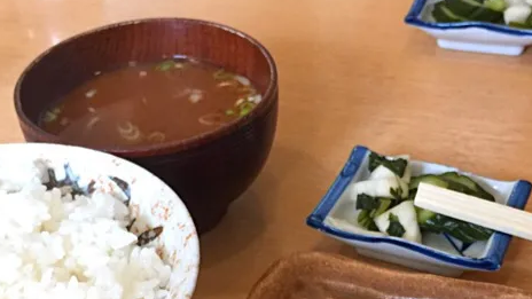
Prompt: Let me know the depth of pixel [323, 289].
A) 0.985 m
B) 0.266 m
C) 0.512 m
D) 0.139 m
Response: C) 0.512 m

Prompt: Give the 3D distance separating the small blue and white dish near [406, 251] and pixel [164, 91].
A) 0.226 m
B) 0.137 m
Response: B) 0.137 m

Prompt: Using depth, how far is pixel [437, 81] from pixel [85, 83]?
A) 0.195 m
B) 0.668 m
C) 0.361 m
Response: A) 0.195 m

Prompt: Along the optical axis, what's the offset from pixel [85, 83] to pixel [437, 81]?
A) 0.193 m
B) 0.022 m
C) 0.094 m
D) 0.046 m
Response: C) 0.094 m

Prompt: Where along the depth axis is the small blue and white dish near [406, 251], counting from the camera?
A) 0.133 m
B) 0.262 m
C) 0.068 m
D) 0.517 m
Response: D) 0.517 m

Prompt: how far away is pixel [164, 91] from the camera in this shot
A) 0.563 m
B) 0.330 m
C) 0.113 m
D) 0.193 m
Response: A) 0.563 m

